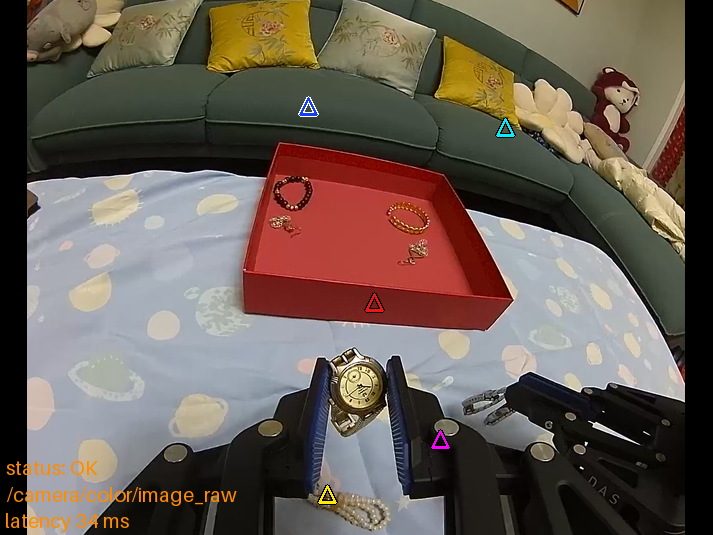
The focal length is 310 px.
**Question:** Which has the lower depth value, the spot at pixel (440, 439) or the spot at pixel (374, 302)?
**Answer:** I'd say the spot at pixel (440, 439).

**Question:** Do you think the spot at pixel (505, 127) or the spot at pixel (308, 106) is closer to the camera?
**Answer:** That's the spot at pixel (308, 106).

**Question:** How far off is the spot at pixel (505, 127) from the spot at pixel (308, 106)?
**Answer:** Around 31.6 inches.

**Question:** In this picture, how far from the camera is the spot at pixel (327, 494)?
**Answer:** 6.2 inches.

